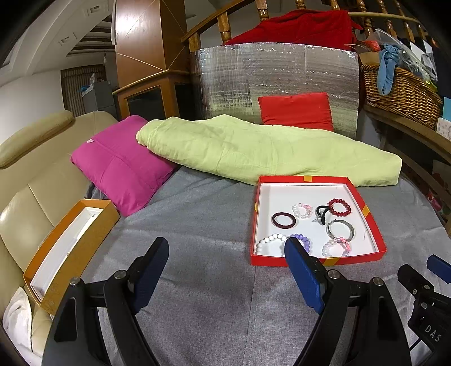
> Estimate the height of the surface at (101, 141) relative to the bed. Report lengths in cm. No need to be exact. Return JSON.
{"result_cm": 20}
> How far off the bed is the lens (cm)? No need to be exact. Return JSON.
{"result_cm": 26}
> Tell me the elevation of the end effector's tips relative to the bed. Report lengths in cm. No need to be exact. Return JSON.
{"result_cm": 16}
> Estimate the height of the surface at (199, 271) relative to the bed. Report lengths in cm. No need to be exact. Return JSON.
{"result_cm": 0}
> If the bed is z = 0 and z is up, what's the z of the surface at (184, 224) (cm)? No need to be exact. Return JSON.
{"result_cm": 0}
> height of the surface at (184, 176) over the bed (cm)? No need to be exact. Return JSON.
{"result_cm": 2}
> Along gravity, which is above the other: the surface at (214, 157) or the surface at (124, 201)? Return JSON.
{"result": "surface at (214, 157)"}
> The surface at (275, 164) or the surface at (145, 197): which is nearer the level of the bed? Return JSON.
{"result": "surface at (145, 197)"}
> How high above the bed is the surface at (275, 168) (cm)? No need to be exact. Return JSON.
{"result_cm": 5}
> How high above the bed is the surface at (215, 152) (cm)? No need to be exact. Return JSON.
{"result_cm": 10}
